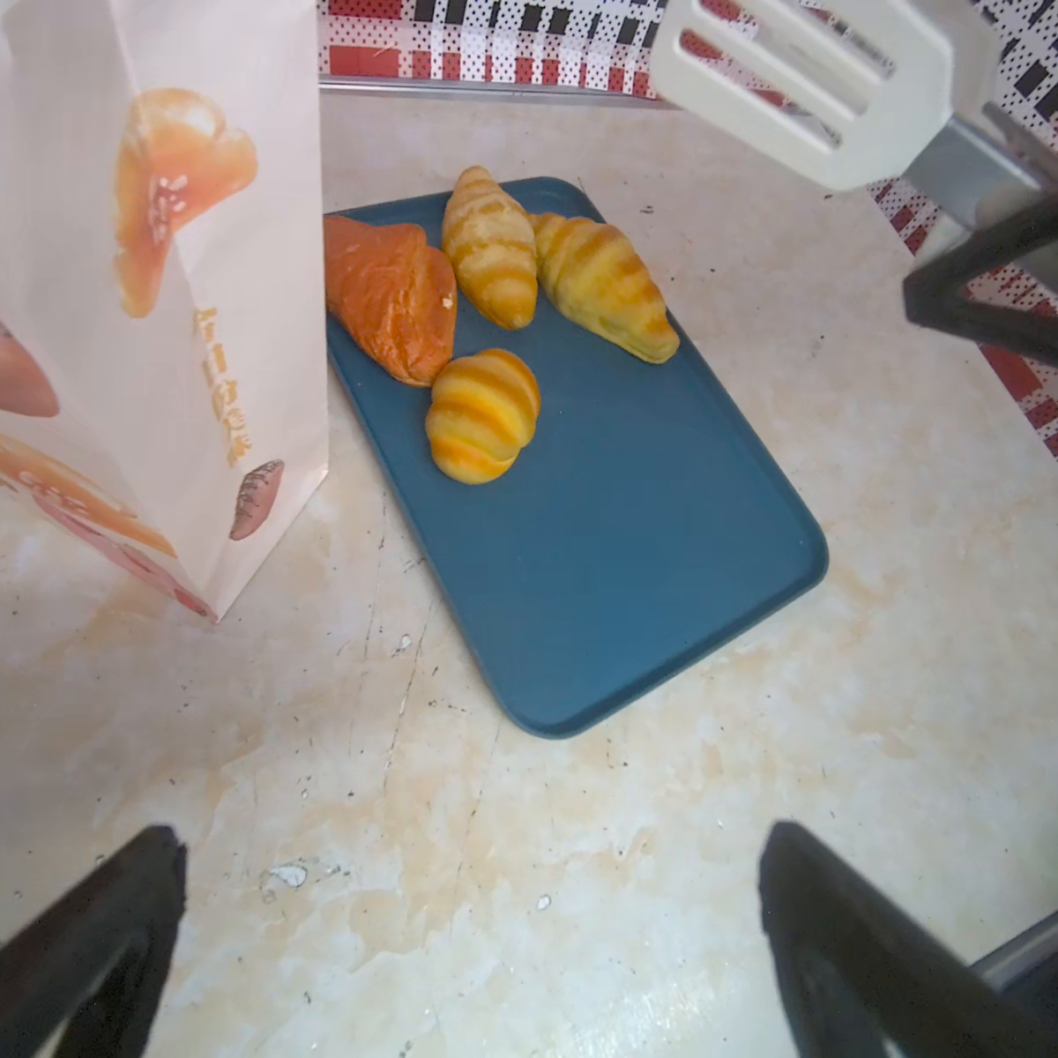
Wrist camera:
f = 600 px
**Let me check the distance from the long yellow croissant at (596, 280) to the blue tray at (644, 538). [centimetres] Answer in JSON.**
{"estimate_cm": 17.7}

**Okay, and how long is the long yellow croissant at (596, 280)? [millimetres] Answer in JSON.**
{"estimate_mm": 127}

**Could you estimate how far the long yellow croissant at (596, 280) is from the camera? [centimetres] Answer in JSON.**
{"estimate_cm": 43.0}

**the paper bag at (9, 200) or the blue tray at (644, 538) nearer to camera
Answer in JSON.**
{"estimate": "paper bag"}

